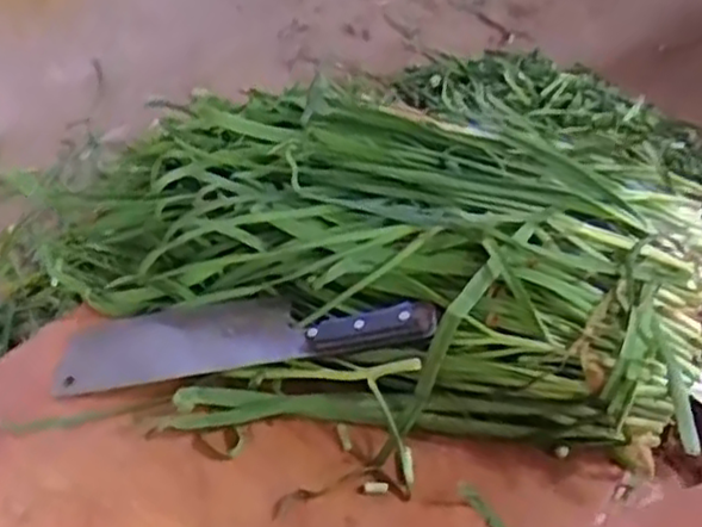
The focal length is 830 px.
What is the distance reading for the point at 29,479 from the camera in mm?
549

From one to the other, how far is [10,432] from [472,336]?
32.4 centimetres

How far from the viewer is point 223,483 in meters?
0.546

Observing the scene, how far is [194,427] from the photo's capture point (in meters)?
0.571

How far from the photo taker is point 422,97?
1738mm

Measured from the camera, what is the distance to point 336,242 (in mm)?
609

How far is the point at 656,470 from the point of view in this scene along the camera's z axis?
1.831 ft

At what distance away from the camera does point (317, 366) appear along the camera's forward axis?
58.3 cm

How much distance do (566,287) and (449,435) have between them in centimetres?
13.0

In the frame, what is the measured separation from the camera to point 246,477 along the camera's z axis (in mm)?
548

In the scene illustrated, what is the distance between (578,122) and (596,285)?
1.095 meters

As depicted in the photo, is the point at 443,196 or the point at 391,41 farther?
the point at 391,41

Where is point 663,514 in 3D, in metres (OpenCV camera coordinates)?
(0.130, 0.104, 0.339)

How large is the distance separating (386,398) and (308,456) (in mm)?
67

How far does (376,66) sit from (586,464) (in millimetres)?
1740

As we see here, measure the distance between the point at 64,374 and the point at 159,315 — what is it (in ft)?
0.259

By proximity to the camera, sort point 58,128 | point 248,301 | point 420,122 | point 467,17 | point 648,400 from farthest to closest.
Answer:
point 467,17, point 58,128, point 420,122, point 248,301, point 648,400

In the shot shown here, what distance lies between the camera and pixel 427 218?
0.604 meters

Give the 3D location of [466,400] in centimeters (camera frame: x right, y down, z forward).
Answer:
(7.8, 9.2, 55.7)

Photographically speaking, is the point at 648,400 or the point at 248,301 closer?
the point at 648,400

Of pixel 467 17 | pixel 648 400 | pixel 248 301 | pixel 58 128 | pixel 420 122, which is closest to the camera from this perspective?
pixel 648 400

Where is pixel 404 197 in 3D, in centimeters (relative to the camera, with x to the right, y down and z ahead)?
(4.2, -5.1, 63.9)
